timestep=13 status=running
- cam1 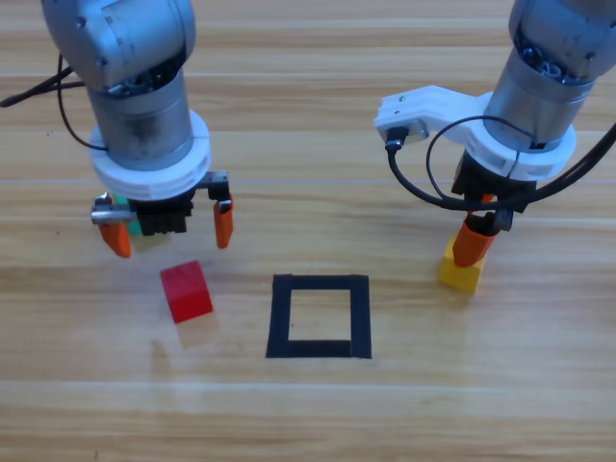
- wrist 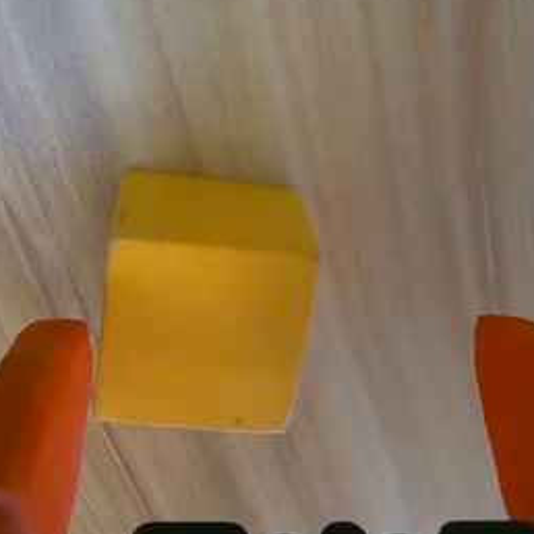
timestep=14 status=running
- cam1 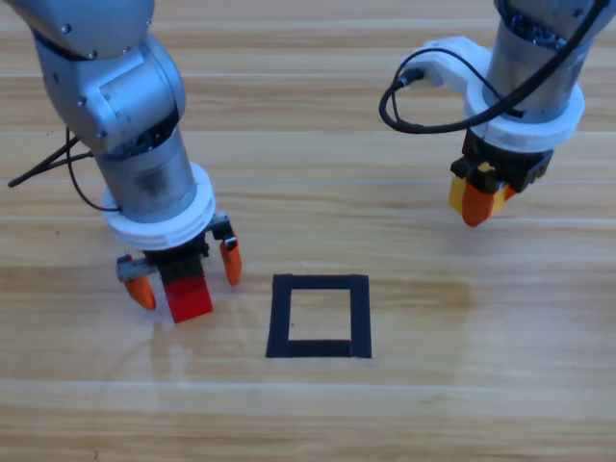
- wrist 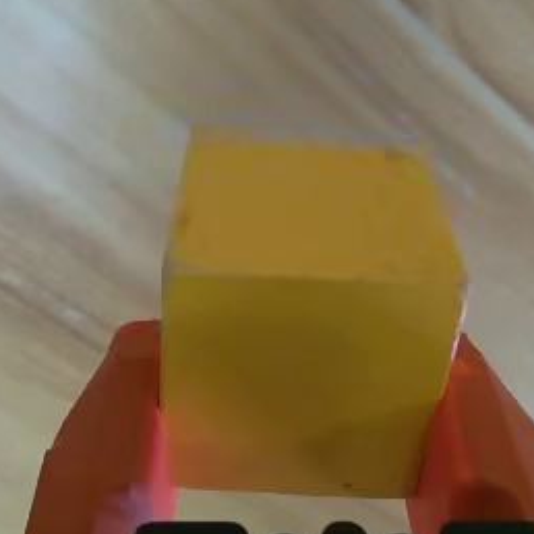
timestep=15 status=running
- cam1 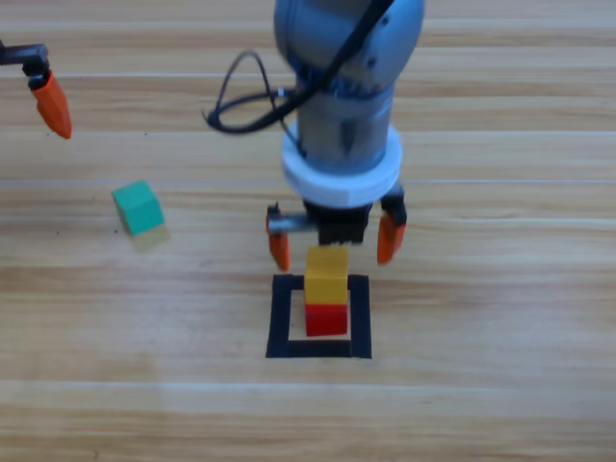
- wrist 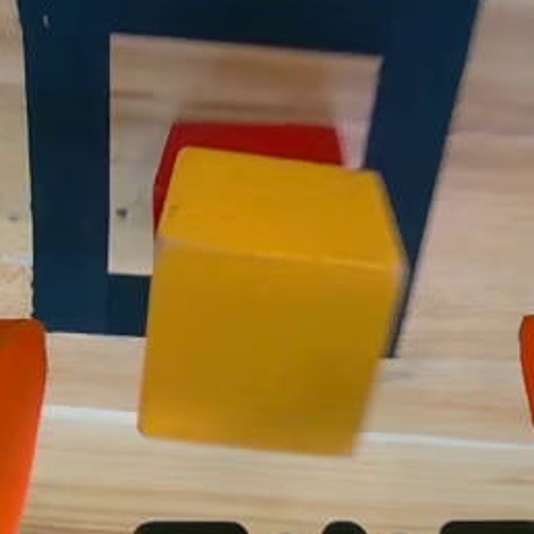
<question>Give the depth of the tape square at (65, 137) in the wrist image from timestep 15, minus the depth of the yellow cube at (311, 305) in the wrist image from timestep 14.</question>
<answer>8.5 cm</answer>
